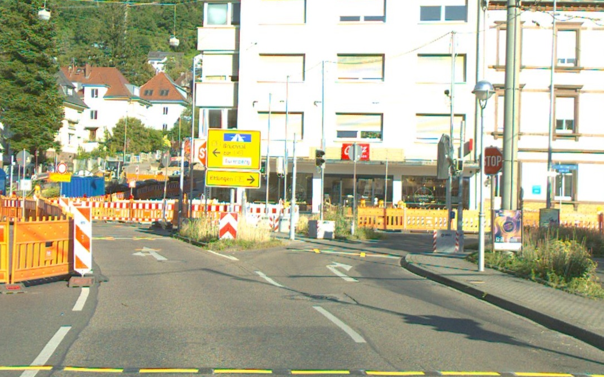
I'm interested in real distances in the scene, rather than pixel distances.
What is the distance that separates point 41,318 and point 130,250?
13.1 metres

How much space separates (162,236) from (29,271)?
55.3ft

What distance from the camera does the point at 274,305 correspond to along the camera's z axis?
12720mm

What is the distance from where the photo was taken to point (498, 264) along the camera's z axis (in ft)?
64.3

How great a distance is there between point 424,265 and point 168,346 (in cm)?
1135

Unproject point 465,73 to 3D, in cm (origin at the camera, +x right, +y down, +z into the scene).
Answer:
(848, -570, 4747)

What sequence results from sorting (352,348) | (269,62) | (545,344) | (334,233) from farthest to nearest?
(269,62), (334,233), (545,344), (352,348)

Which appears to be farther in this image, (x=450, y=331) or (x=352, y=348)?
(x=450, y=331)

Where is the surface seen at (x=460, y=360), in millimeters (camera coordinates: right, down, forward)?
(1502, 1560, 8735)

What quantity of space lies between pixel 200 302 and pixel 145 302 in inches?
30.8

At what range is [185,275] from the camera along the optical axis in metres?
17.2

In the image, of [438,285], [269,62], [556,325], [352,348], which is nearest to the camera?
[352,348]

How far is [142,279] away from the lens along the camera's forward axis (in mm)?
16242

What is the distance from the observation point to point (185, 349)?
905 cm

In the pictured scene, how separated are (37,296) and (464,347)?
6.83 m

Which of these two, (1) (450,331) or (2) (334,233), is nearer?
(1) (450,331)

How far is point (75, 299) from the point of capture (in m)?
12.9

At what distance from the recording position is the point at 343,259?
73.9 ft

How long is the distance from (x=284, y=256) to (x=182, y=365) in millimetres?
15063

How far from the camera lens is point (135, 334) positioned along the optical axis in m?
9.86

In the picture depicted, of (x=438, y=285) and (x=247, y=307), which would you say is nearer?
(x=247, y=307)

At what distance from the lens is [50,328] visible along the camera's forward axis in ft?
33.6

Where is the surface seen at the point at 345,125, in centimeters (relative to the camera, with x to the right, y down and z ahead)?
(229, -322, 4837)
